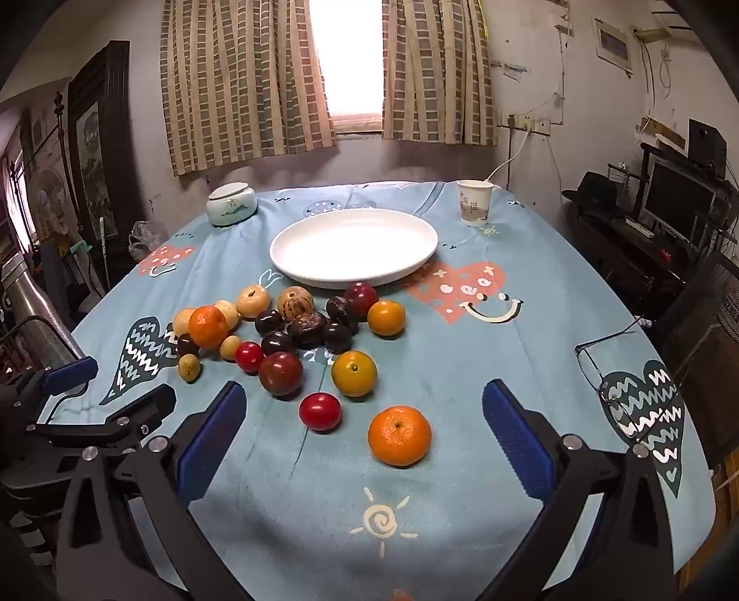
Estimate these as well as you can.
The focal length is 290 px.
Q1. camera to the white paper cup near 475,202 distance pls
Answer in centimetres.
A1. 48.4 centimetres.

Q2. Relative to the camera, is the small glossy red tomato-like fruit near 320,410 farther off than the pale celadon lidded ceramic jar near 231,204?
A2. Nope.

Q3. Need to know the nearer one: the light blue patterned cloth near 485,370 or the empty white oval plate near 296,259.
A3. The light blue patterned cloth.

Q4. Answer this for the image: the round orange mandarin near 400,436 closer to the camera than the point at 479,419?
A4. Yep.

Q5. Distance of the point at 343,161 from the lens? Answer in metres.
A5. 1.161 metres.

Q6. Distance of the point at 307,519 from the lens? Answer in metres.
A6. 0.149 metres.

